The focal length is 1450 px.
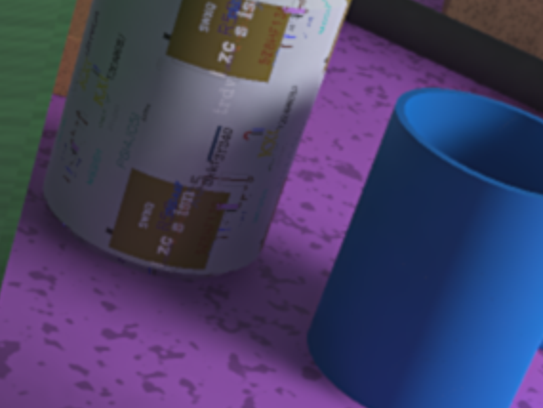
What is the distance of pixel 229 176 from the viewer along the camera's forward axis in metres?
0.46

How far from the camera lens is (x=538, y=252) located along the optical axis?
16.69 inches

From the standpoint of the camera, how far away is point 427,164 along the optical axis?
1.383ft

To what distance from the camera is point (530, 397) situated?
1.605 ft

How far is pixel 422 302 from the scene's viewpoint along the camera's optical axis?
43.2 cm

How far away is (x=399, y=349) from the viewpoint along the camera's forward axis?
0.44m

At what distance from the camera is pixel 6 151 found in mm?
313

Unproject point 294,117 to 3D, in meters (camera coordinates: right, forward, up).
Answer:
(0.007, 0.469, 0.028)

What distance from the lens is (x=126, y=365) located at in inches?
16.98

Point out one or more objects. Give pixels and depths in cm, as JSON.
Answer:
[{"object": "mug", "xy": [469, 262], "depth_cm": 42.3}, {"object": "jar", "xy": [199, 65], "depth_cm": 44.4}]
